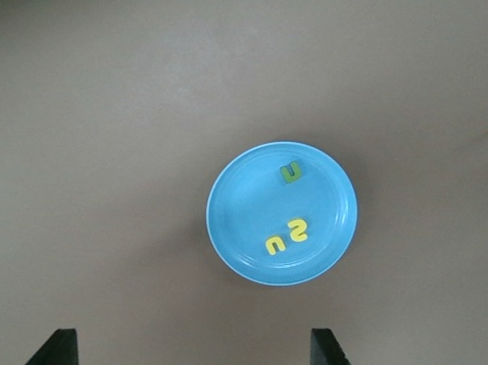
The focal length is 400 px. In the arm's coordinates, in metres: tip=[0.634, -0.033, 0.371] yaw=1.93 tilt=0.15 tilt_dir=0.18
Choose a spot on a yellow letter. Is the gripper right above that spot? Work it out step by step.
Yellow letter: at (297, 224)
Going straight down, the gripper lands at: (220, 168)
Error right in the image ~ 0.102 m
Error up in the image ~ -0.077 m
Image right, in the arm's axes = (cos(yaw), sin(yaw)) = (cos(1.93), sin(1.93)) = (-0.352, 0.936)
Image up, in the arm's axes = (-sin(yaw), cos(yaw)) = (-0.936, -0.352)
Move = error right * image right + error up * image up = 0.102 * (-0.352, 0.936) + (-0.077) * (-0.936, -0.352) = (0.036, 0.123) m
Goal = tip + move = (0.634, -0.033) + (0.036, 0.123) = (0.670, 0.090) m
Distance to move = sqrt(0.036**2 + 0.123**2) = 0.128 m
Lined up (within 0.02 m)? 0.128 >= 0.02, so no
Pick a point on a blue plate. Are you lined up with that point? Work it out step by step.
Blue plate: at (282, 208)
Going straight down, the gripper lands at: (220, 168)
Error right in the image ~ 0.082 m
Error up in the image ~ -0.055 m
Image right, in the arm's axes = (cos(yaw), sin(yaw)) = (cos(1.93), sin(1.93)) = (-0.352, 0.936)
Image up, in the arm's axes = (-sin(yaw), cos(yaw)) = (-0.936, -0.352)
Move = error right * image right + error up * image up = 0.082 * (-0.352, 0.936) + (-0.055) * (-0.936, -0.352) = (0.023, 0.096) m
Goal = tip + move = (0.634, -0.033) + (0.023, 0.096) = (0.657, 0.063) m
Distance to move = sqrt(0.023**2 + 0.096**2) = 0.099 m
Lined up (within 0.02 m)? 0.099 >= 0.02, so no
